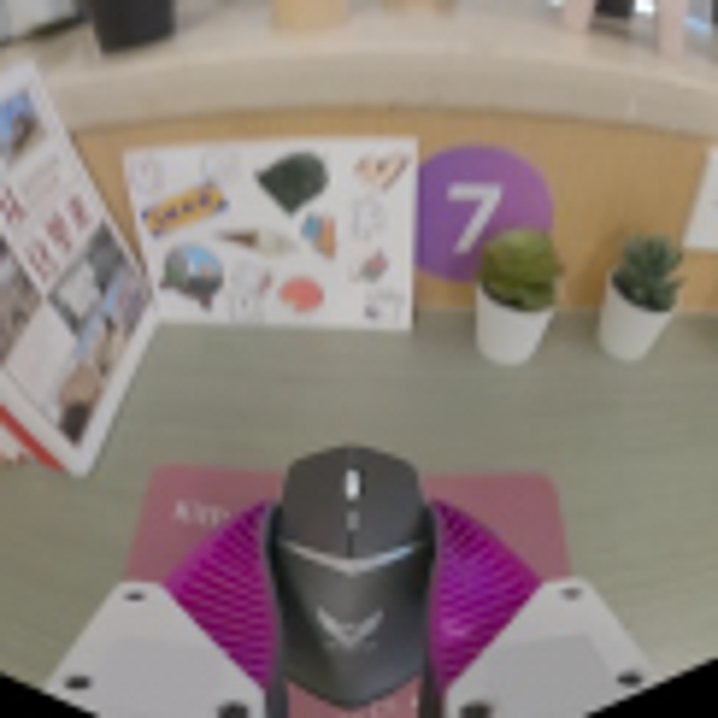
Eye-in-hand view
Query: How far off is point 691,579 from whoever took this picture, in cm? Return JSON.
Result: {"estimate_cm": 25.2}
Query: Pick the farther one: point 191,491 or point 403,44. Return JSON.
Result: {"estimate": "point 191,491"}
Query: Is point 691,479 nearer than 16 cm to the camera or not? Return JSON.
Result: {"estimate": false}
